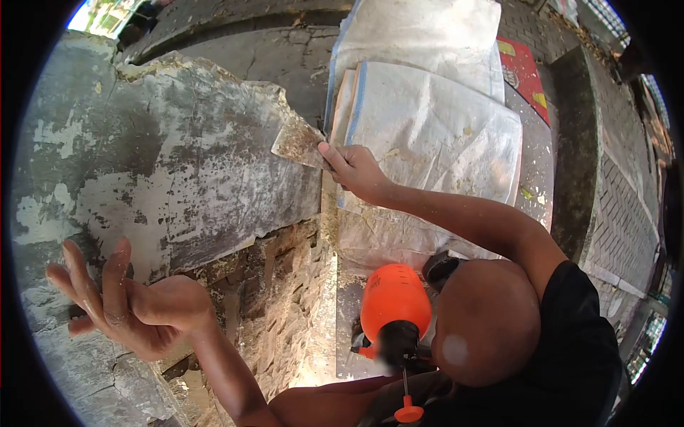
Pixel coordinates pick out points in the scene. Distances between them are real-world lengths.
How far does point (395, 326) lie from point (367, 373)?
0.425 meters

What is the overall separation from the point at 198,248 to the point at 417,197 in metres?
0.286

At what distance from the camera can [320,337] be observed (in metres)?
1.285

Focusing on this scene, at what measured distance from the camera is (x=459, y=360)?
13.1 cm

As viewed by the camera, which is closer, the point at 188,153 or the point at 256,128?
the point at 188,153

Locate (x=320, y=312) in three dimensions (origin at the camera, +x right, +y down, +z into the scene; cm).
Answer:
(-16.1, 61.2, 126.4)

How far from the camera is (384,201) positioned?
0.333 metres

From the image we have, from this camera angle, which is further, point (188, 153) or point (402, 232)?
point (402, 232)

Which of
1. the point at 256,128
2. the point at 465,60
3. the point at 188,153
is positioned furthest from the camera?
the point at 465,60

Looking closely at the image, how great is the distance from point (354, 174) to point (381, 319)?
24.3 centimetres

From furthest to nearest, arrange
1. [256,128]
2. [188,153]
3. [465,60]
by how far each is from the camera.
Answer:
1. [465,60]
2. [256,128]
3. [188,153]

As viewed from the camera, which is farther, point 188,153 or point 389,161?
point 389,161

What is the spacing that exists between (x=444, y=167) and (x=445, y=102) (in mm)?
156

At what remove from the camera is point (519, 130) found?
1.316 ft

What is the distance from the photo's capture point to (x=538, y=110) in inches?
15.91

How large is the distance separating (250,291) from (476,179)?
1.784 ft

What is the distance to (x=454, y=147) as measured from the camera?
435 mm

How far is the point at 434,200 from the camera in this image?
11.49 inches

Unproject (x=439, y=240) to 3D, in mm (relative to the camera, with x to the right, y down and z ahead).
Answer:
(230, 66, 506)

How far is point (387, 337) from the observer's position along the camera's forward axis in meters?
0.297

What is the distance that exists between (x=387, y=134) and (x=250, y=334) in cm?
51.8

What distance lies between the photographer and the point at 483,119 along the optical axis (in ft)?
1.337

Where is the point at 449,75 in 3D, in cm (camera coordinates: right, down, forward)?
(26.7, -35.9, 44.0)
